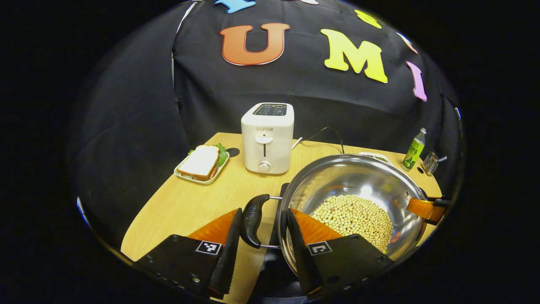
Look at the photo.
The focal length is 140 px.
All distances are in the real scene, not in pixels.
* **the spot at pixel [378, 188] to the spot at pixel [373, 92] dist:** 22.1 inches.
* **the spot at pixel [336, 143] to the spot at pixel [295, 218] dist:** 22.9 inches.
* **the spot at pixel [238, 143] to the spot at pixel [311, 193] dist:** 14.3 inches.
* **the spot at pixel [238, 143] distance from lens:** 19.6 inches.
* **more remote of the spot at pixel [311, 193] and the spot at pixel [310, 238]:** The spot at pixel [311, 193].
